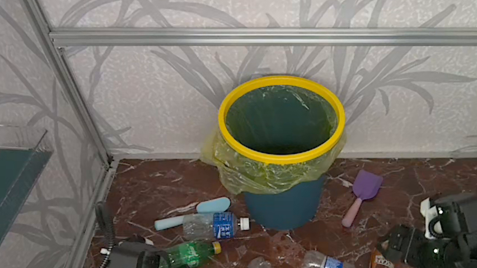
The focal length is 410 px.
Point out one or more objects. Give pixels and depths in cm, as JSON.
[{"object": "yellow plastic bin liner", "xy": [243, 175], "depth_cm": 87.9}, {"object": "teal bin with yellow rim", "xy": [277, 135], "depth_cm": 107.5}]
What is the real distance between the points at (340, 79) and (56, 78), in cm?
71.9
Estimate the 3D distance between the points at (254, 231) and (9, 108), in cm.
60.6
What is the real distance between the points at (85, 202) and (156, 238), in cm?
28.6
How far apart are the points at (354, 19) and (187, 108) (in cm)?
50.4
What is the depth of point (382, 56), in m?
1.045
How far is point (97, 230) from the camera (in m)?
1.102
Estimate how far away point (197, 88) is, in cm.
110.2
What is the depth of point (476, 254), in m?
0.568
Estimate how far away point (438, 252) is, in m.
0.665
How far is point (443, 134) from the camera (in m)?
1.229
